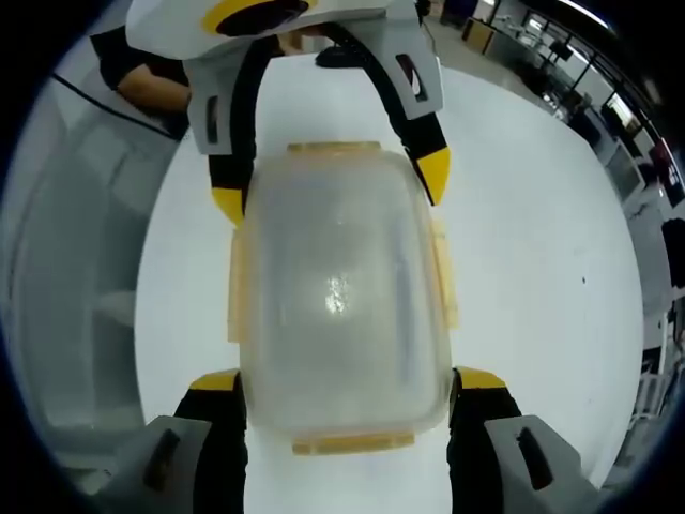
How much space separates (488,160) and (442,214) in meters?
0.137

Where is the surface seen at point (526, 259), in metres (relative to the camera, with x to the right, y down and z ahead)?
(0.204, -0.003, 0.197)

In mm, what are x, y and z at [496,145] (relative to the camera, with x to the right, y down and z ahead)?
(225, -176, 252)

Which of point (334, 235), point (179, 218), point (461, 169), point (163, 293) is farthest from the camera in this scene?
point (461, 169)

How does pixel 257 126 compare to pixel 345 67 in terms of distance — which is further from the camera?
pixel 345 67

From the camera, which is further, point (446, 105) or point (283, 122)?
point (446, 105)

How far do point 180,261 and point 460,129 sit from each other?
1.259 ft

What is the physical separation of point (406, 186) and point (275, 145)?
166 mm

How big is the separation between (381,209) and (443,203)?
109mm

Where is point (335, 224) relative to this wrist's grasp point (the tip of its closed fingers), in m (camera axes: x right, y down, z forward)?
(-0.017, -0.078, 0.005)

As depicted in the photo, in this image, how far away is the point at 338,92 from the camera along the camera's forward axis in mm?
260

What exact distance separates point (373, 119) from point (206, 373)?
0.328 metres

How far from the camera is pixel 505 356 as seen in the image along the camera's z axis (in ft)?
0.542

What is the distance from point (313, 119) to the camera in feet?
0.779

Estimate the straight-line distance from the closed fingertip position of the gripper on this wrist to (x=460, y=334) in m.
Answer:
0.098

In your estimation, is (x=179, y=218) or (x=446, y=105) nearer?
(x=179, y=218)

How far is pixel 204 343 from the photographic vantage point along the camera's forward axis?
6.22 inches

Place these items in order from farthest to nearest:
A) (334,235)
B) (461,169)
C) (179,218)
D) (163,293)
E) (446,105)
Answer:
(446,105) → (461,169) → (179,218) → (163,293) → (334,235)

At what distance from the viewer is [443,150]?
0.104 metres

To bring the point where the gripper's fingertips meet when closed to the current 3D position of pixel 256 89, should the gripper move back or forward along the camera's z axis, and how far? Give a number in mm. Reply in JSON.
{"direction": "back", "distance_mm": 38}

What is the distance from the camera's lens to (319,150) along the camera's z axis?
0.143 meters

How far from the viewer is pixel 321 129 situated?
0.761ft

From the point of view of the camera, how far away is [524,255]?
198 mm

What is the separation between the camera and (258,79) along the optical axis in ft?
0.282

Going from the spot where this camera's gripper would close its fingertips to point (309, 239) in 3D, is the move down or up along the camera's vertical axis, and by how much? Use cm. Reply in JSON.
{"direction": "up", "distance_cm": 6.8}

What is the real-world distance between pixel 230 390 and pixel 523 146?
0.479 meters

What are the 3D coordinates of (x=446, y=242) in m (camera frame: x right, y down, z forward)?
(0.094, -0.018, 0.196)
